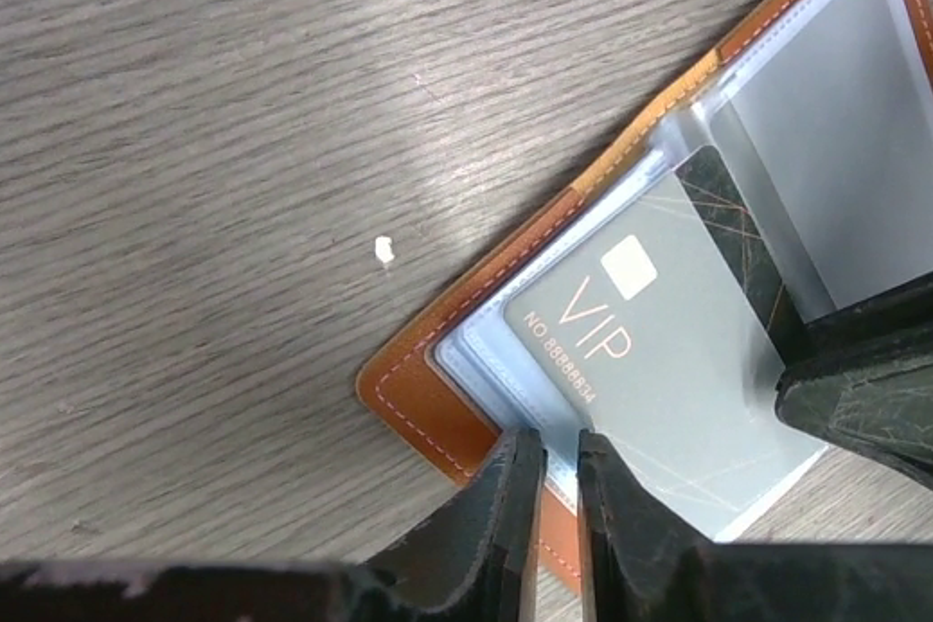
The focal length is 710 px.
The horizontal offset in the image from the tool tip to the grey credit card is 0.022 meters right.
The horizontal offset in the image from the tool tip to the card holder at (444,416) is 0.022 meters left.
Relative to the camera, the grey credit card sits at a depth of 0.152 meters.
